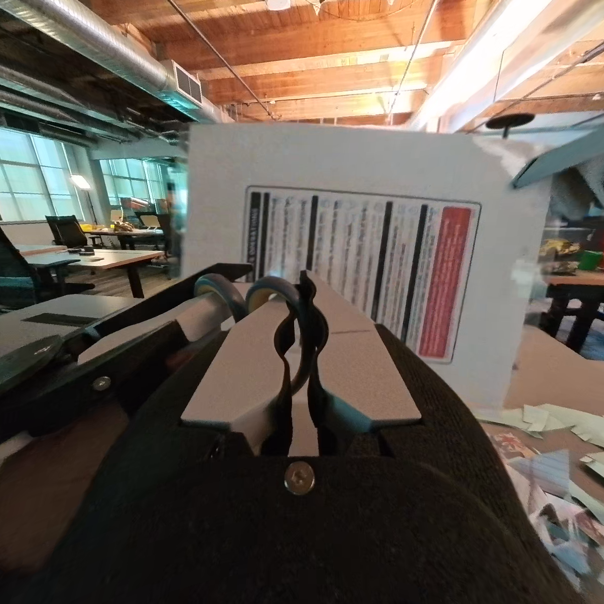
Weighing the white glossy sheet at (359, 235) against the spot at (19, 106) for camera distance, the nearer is the white glossy sheet at (359, 235).
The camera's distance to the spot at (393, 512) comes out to 1.8 inches.
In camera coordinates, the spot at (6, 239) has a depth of 66.1 inches.
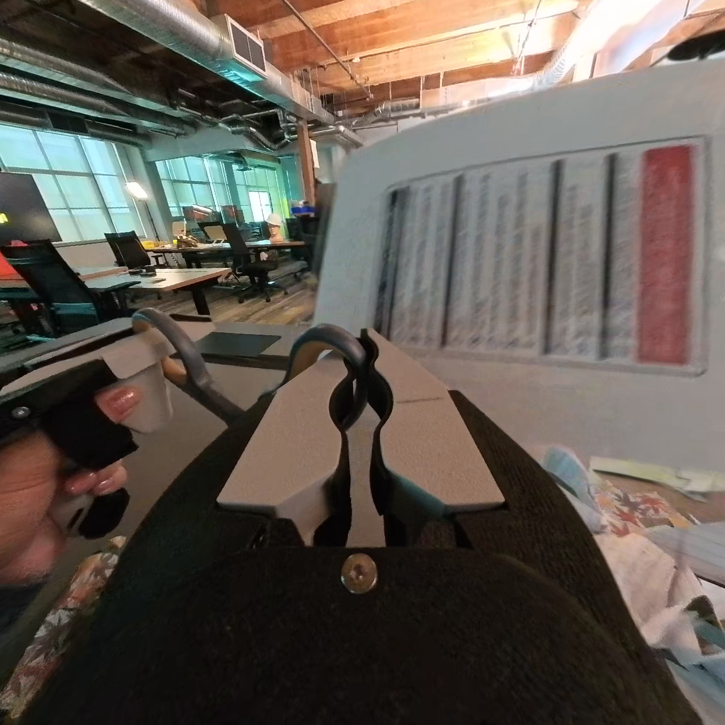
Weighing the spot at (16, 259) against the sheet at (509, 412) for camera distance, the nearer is the sheet at (509, 412).
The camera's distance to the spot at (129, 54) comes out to 162.0 inches.
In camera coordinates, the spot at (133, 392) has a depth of 6.9 inches.
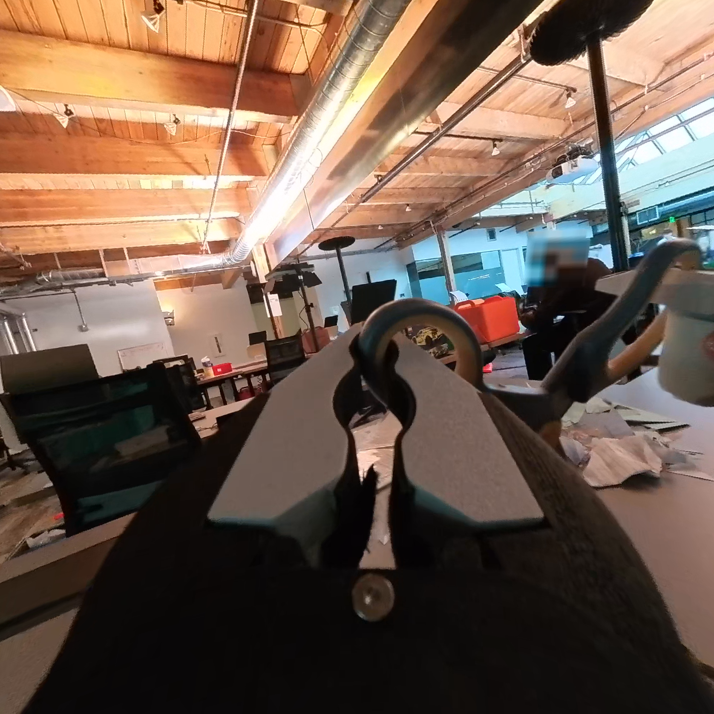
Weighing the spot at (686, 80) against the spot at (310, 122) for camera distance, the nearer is the spot at (310, 122).
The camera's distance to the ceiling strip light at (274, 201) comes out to 171.4 inches.
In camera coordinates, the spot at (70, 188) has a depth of 182.7 inches.
